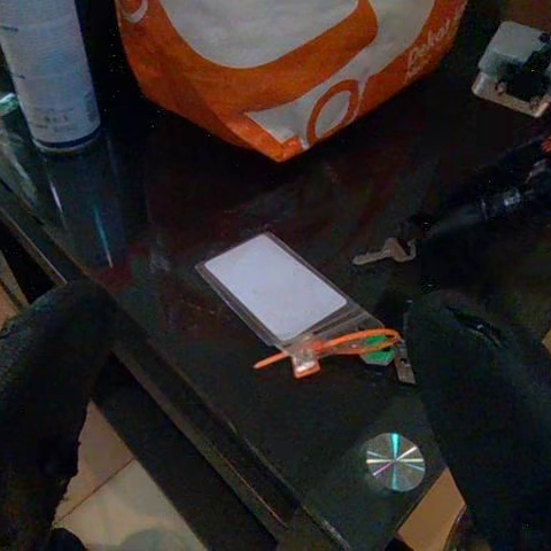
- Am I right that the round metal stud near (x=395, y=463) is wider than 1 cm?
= Yes.
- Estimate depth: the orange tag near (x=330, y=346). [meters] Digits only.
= 0.256
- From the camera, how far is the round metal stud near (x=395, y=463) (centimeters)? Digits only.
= 23.2
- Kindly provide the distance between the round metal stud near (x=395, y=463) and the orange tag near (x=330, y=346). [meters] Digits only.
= 0.066
